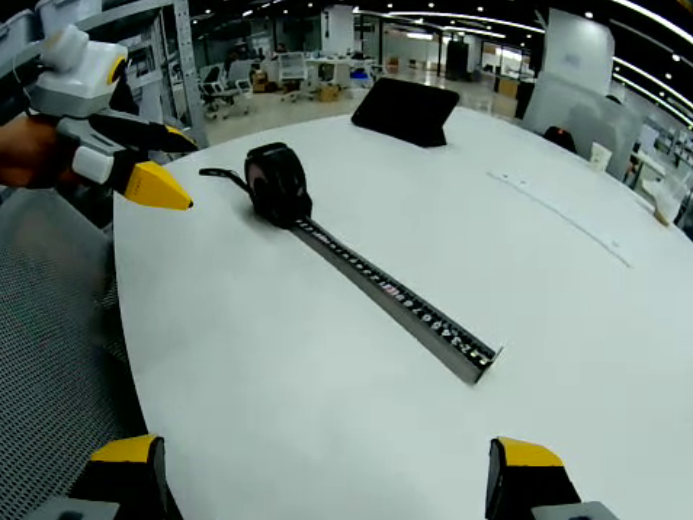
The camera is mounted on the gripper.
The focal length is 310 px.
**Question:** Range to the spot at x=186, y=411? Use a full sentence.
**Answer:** In this image, the depth of the spot at x=186, y=411 is roughly 0.17 meters.

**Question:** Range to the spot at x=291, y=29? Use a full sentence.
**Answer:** In this image, the depth of the spot at x=291, y=29 is roughly 4.32 meters.

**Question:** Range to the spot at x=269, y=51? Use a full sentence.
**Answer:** In this image, the depth of the spot at x=269, y=51 is roughly 4.34 meters.

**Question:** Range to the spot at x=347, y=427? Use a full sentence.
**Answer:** In this image, the depth of the spot at x=347, y=427 is roughly 0.18 meters.

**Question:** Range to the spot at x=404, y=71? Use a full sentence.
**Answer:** In this image, the depth of the spot at x=404, y=71 is roughly 4.72 meters.

